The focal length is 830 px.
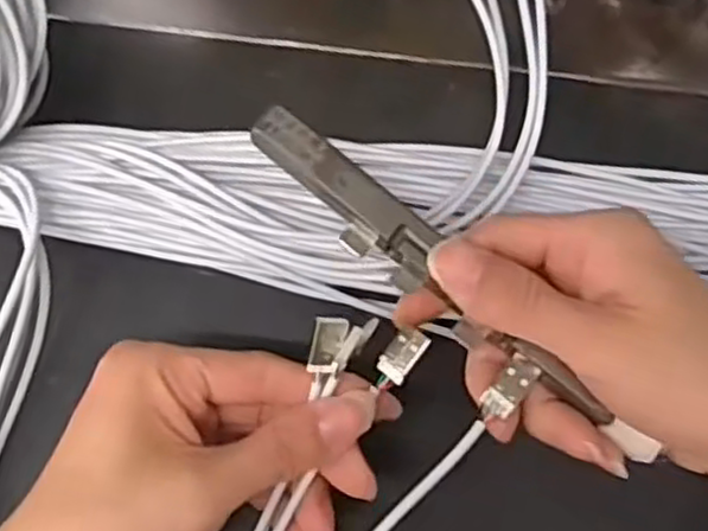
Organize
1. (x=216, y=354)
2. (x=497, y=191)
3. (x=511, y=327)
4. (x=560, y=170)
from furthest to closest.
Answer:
(x=560, y=170), (x=497, y=191), (x=216, y=354), (x=511, y=327)

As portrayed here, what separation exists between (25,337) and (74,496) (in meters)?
0.093

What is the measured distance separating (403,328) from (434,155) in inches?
3.90

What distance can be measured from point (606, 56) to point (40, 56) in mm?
262

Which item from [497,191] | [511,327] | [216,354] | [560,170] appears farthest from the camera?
[560,170]

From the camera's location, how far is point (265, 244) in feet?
1.184

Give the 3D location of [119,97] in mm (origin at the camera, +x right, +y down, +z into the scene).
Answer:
(-112, -80, 406)

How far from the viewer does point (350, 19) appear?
429 millimetres

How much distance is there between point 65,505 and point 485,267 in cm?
15.9

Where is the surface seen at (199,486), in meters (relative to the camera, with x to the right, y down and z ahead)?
(-0.051, 0.074, 0.281)

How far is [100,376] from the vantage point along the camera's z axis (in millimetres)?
299

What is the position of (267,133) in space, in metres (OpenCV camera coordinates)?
(-0.031, -0.047, 0.300)

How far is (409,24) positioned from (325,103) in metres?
0.068

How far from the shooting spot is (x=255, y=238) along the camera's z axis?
1.181ft

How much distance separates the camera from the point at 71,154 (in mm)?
379

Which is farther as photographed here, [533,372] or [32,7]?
[32,7]

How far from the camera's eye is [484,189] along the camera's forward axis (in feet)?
1.169

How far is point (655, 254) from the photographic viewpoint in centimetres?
27.3

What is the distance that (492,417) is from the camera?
11.49 inches

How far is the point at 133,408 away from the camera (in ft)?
0.946

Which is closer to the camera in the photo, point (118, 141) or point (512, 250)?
point (512, 250)

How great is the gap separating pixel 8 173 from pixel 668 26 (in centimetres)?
32.0
